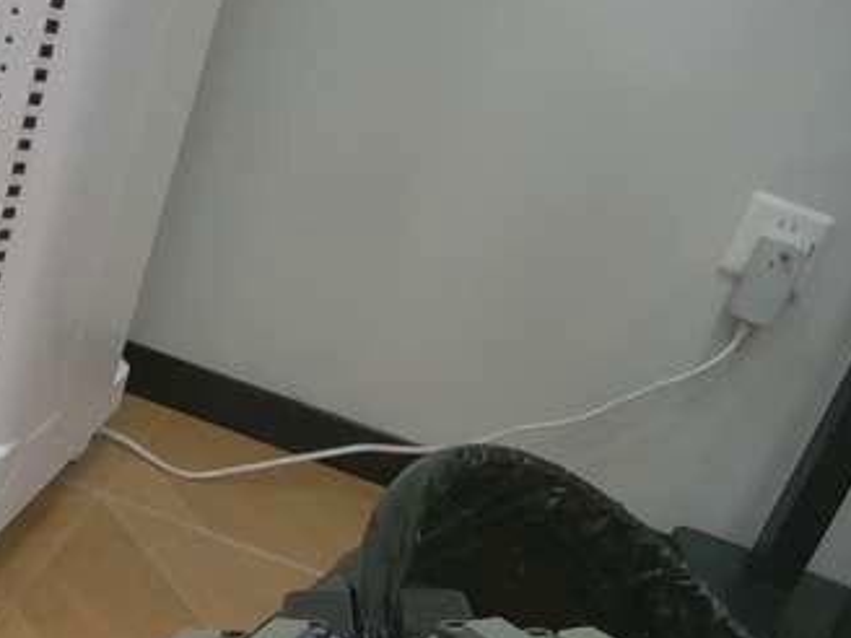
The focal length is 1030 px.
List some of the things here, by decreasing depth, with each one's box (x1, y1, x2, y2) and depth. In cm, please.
- white wall socket: [719, 192, 835, 278], 100.4 cm
- white power plug: [726, 233, 809, 327], 99.6 cm

